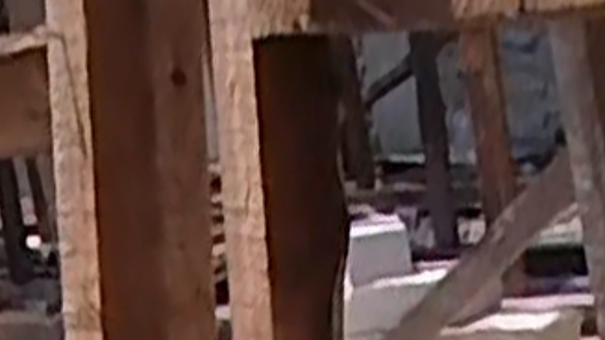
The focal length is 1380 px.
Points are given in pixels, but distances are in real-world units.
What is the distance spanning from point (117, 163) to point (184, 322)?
75mm

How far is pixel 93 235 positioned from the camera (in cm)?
58.5

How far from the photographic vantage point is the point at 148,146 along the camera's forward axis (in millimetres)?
589

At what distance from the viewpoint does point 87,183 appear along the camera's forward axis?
1.915 feet

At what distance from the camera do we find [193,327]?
60.4 centimetres

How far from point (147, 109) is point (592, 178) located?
1.132 m

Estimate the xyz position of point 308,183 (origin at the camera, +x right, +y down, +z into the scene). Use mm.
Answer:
(3, 7, 667)

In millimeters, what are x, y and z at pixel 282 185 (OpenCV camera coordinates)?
(-10, 7, 655)

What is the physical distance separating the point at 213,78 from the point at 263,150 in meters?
0.050

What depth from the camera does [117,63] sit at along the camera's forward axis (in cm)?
58.3

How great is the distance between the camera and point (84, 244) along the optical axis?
23.17 inches

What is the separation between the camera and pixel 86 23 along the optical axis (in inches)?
22.89

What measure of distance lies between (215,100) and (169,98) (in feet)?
0.281

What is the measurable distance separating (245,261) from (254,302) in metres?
0.020

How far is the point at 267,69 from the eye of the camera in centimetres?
64.9

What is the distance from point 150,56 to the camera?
0.591 m

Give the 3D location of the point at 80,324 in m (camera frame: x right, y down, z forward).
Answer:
(-0.094, 0.065, 0.592)

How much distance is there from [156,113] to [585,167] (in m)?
1.157
